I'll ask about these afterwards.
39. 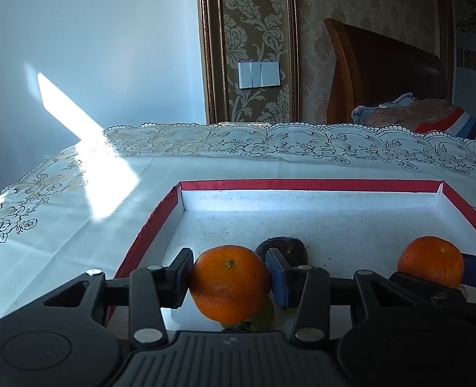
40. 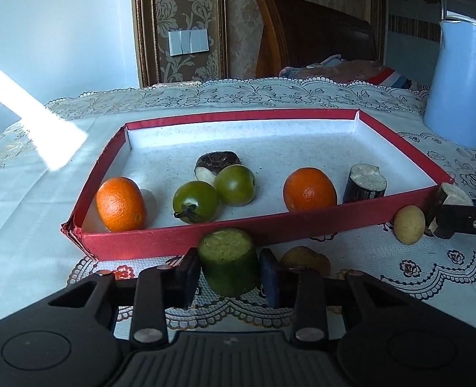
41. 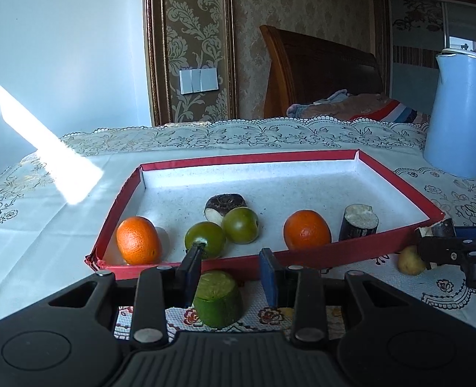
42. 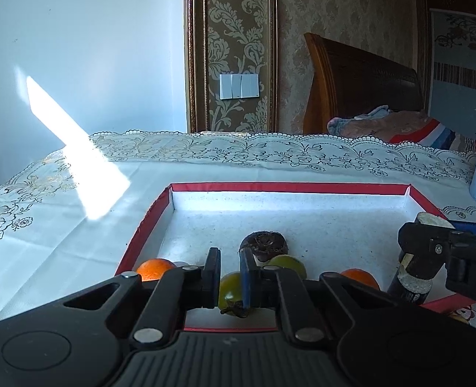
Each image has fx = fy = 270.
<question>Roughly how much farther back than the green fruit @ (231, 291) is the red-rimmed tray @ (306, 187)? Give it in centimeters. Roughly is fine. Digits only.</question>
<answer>14</answer>
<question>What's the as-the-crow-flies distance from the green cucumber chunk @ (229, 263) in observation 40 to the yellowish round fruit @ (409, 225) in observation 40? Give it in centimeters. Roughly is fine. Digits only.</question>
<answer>14</answer>
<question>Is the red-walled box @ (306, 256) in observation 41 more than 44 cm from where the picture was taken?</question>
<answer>No</answer>
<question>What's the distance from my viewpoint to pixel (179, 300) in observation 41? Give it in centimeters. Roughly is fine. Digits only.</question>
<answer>10</answer>
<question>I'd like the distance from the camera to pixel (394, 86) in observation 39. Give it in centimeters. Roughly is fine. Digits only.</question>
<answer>129</answer>
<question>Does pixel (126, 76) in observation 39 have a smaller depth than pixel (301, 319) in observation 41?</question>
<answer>No</answer>
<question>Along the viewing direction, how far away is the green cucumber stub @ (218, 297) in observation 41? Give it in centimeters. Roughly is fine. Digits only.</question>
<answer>17</answer>
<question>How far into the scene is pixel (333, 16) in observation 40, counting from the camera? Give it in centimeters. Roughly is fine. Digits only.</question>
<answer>153</answer>
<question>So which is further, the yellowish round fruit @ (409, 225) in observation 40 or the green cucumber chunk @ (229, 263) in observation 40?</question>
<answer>yellowish round fruit</answer>
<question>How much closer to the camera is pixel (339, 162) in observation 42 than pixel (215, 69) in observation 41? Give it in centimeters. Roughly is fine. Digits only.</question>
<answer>51</answer>
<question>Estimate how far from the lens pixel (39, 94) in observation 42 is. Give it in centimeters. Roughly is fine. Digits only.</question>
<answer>61</answer>
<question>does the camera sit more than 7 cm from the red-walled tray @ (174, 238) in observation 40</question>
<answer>Yes</answer>
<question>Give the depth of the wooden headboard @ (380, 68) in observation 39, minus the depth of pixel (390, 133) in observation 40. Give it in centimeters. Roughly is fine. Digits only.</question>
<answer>90</answer>
